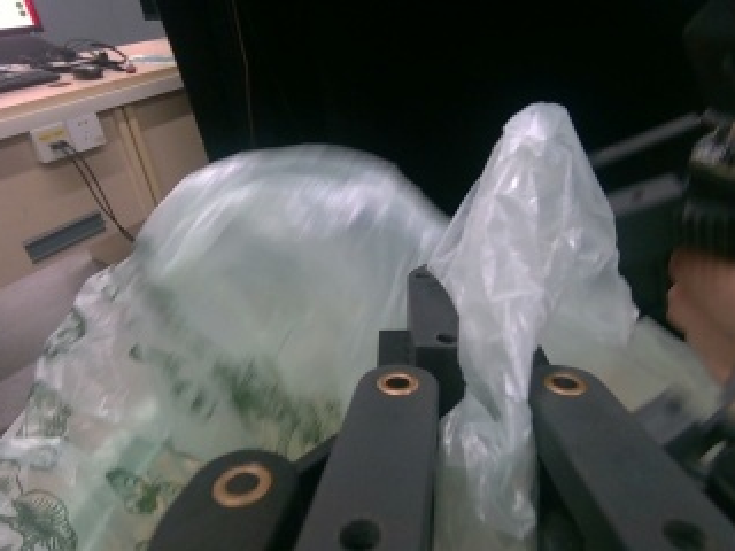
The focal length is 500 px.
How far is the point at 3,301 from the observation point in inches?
74.10

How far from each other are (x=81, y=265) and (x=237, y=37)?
1.264 meters

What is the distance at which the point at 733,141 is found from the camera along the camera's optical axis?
12.4 cm

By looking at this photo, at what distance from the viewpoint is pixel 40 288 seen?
1942 millimetres

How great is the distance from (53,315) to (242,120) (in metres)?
1.009

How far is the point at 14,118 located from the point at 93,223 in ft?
1.104

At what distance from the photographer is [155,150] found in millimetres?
1593

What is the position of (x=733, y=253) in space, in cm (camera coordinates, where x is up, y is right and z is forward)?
(0.6, 10.3, 13.3)

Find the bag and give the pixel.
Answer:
(536, 207)

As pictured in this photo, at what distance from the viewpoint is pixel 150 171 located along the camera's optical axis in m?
1.595

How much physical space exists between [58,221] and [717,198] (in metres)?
1.604

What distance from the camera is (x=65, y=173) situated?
4.593ft

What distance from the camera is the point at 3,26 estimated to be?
4.915ft

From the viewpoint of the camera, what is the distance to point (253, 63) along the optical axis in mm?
1335

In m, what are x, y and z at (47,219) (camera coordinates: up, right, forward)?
(0.152, -0.864, 1.393)
